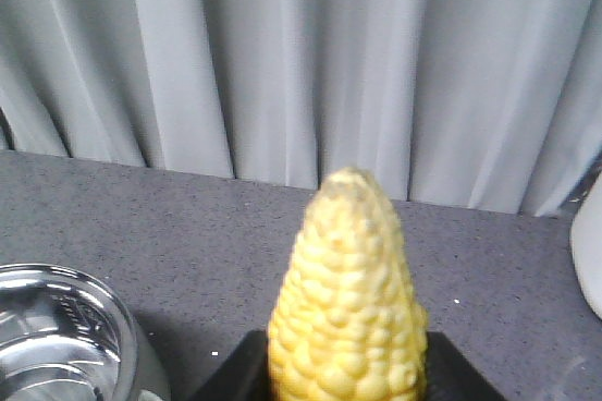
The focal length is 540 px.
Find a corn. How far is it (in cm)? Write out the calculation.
Position in the image: (346, 327)
Opposite edges: (269, 341), (425, 342)
Apparent span = √((425 - 269)² + (342 - 341)²) = 156 px
True span ≈ 3.1 cm
Depth = focal length × true span / apparent span = 540 × 3.1 / 156 = 10.7 cm
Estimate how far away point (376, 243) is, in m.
0.100
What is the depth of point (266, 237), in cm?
69.3
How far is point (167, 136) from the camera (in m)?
0.731
